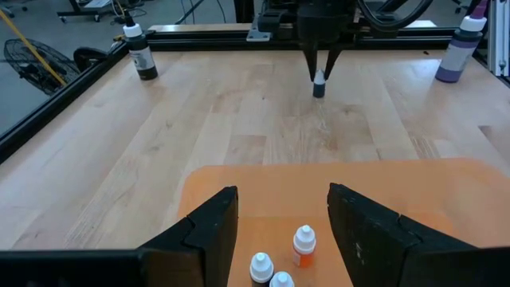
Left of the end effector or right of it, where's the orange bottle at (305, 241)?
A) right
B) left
A
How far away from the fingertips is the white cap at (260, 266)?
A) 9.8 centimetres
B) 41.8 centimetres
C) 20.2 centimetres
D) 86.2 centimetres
A
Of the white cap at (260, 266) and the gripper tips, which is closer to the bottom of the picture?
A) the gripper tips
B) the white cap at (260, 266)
B
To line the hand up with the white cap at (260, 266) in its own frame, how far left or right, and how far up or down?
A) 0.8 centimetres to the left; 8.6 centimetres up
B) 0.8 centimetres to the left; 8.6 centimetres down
B
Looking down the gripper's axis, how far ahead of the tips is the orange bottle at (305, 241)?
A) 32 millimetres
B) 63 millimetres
B
